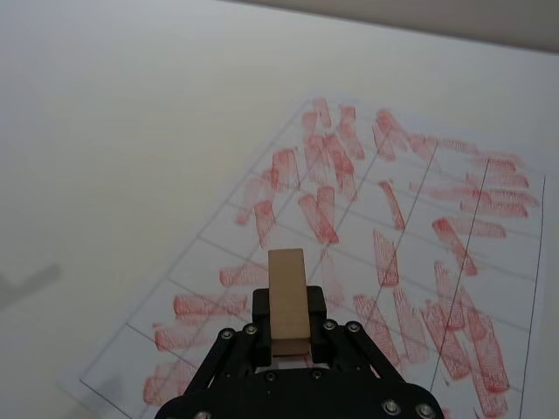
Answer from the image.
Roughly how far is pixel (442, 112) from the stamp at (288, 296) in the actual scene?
22.6 cm
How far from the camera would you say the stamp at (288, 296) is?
16.2 cm
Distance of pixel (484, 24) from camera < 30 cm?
no
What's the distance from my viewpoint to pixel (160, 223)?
22.8 cm
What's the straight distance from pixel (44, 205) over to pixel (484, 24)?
44.2 cm
